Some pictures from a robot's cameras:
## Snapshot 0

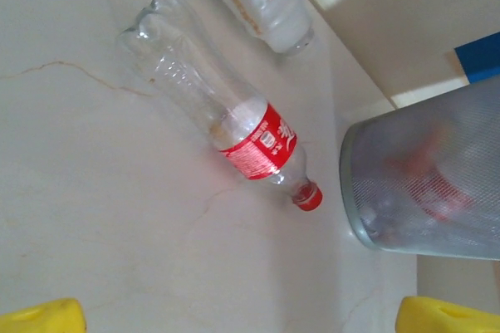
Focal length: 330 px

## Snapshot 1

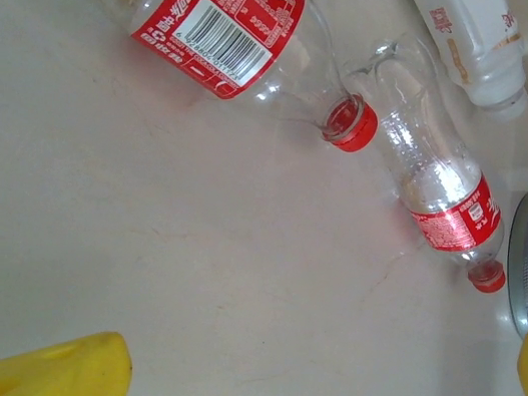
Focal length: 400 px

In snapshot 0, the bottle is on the left.
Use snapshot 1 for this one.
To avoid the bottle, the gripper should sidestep left.
